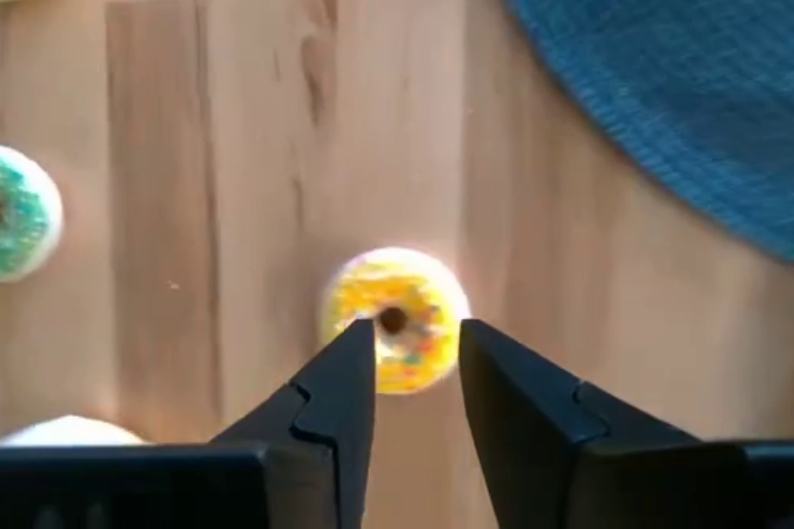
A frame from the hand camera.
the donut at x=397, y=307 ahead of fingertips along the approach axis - 0.062 m
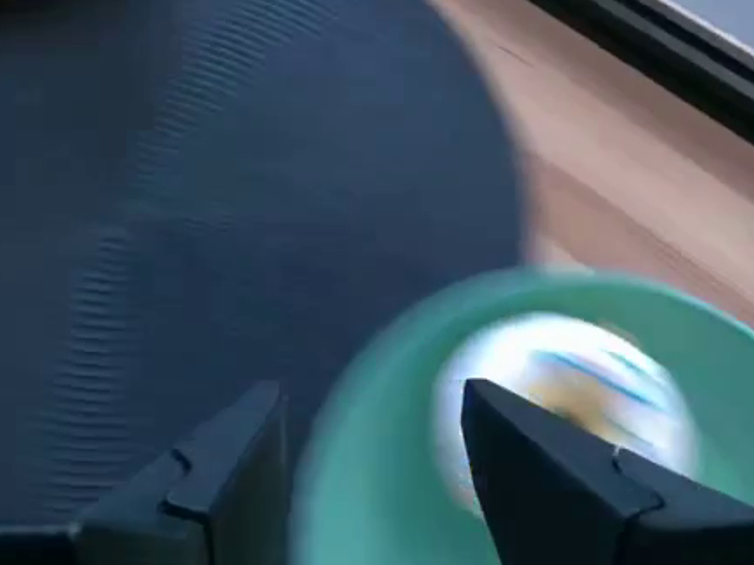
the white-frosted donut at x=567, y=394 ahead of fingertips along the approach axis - 0.080 m
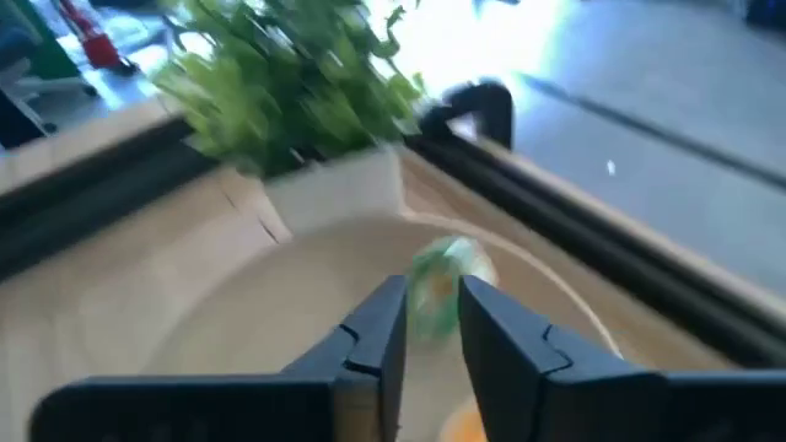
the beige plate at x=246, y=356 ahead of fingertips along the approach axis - 0.045 m
